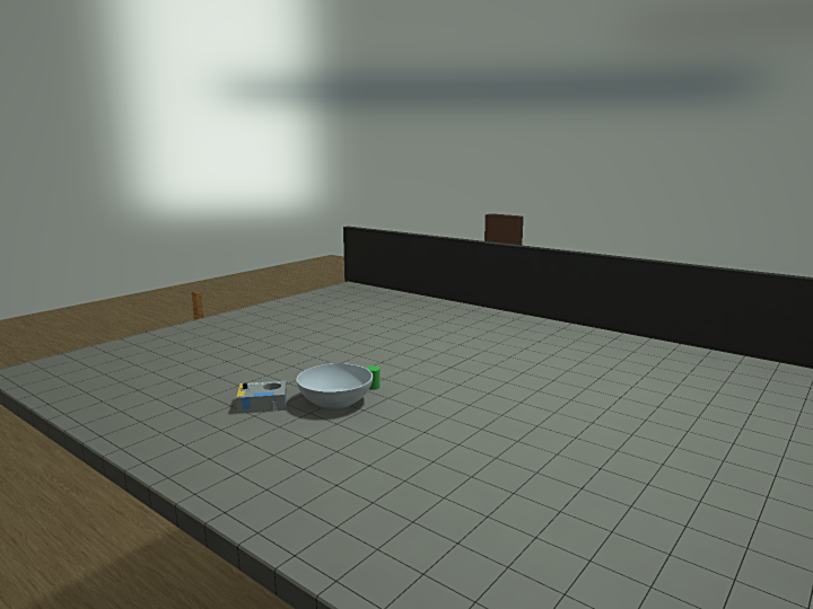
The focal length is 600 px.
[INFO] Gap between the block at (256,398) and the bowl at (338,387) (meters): 0.019
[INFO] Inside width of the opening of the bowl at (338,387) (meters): 0.107
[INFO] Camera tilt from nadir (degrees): 75
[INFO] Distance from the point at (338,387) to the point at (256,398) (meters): 0.128
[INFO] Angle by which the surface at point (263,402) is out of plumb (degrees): 2
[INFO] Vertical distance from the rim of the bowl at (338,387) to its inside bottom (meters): 0.033
